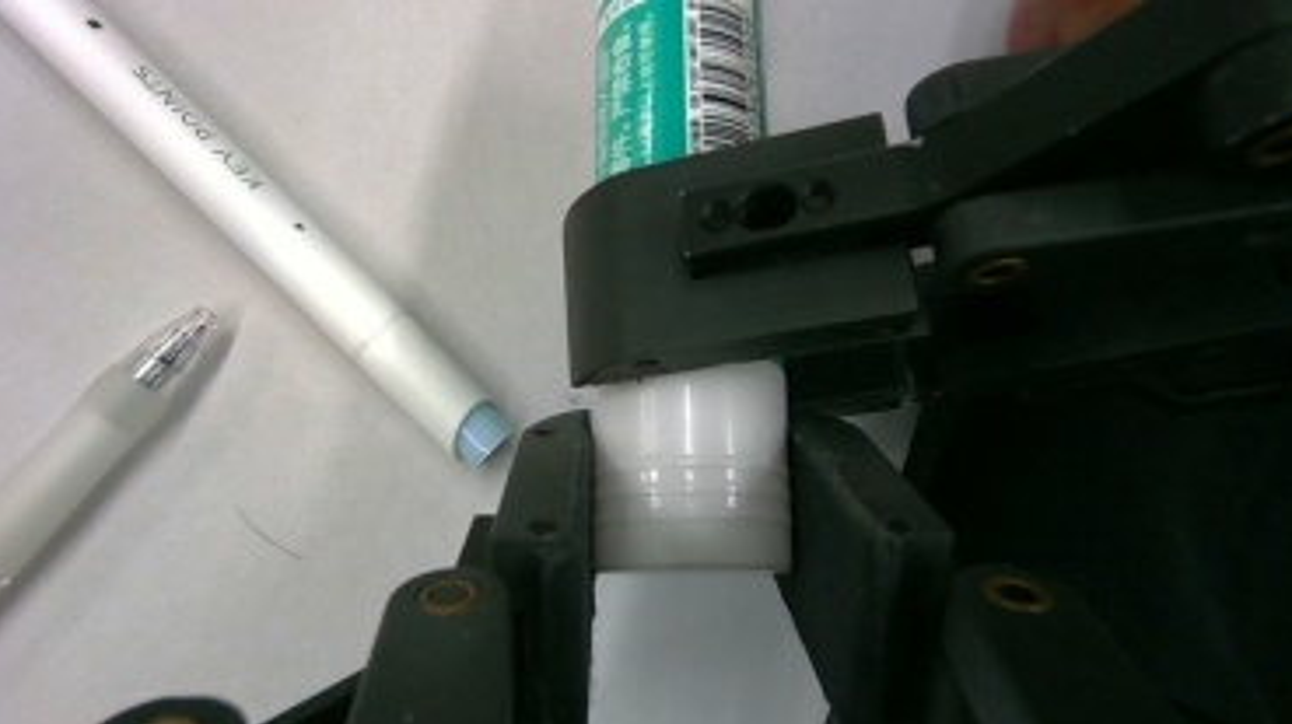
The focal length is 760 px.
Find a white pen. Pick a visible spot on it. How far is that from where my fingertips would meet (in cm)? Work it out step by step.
Where the fingertips would meet: pixel (687, 470), depth ≈ 11.4 cm
White pen: pixel (22, 512), depth ≈ 12.6 cm
Ahead = object depth - fingertip depth = 12.6 - 11.4 = 1.2 cm
Right of the fingertips ≈ -11.0 cm
Down from the fingertips ≈ 0.8 cm
Straight-line distance = √(ahead² + right² + down²) = √(1.2² + (-11.0)² + 0.8²) = 11.1 cm
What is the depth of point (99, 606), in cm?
13.2
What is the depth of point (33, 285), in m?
0.133
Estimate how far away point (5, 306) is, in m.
0.132
